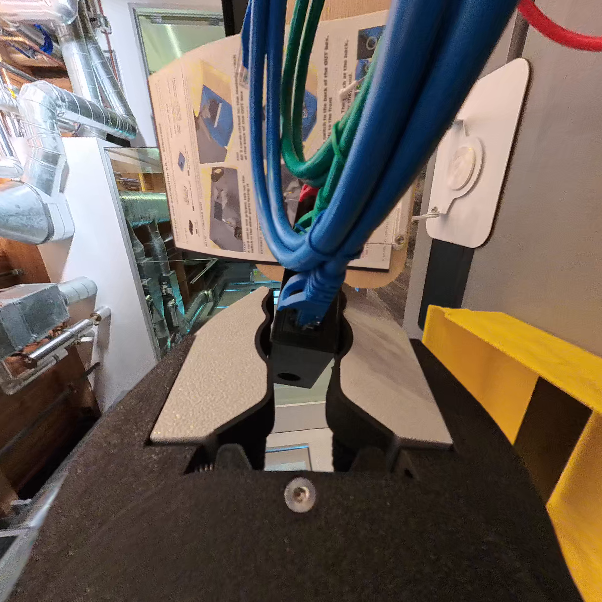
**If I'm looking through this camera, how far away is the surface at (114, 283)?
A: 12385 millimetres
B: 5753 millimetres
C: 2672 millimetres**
C

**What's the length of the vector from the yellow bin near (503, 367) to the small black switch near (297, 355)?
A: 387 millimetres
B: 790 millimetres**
A

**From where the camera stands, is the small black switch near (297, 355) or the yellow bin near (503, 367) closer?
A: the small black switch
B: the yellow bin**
A

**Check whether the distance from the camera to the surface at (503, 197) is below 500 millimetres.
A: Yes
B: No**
A

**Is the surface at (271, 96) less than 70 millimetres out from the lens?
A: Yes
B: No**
B

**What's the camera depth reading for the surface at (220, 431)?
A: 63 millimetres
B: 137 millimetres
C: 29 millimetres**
A

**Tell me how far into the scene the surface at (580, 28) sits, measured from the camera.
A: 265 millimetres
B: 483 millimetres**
A

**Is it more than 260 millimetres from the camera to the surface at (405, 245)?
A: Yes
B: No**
A

